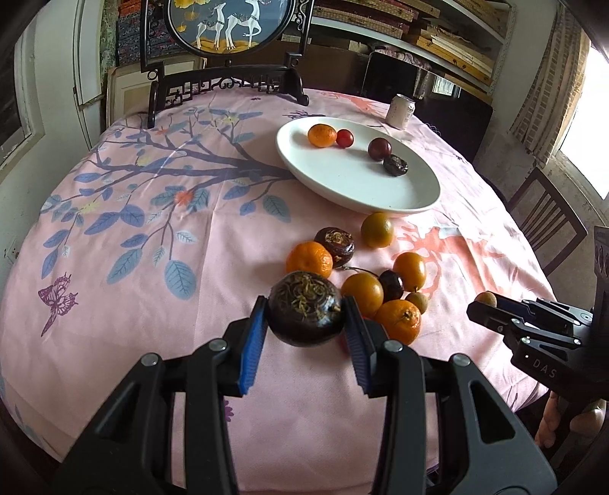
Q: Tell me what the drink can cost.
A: Can't tell from a photo.
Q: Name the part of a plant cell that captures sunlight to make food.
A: The chloroplast captures sunlight to make food.
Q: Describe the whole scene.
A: A table covered with a pink cloth printed with branches, leaves and a butterfly holds a pile of small round fruits and a white plate with a few more. A black gripper with blue pads holds a dark round item in the foreground, and a second gripper reaches in from the right. Behind the table are loaded shelves, a wooden chair and a curtained window.
Q: I want to know how far the mandarin at 322,135 is from the camera. Roughly is fine. Reply in plain English.
A: It's about 337mm away.
Q: How far is the plum at 380,147 from where the picture was taken? Roughly is fine. Reply in plain English.
A: Its depth is about 349mm.
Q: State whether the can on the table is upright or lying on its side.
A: The can is standing upright.
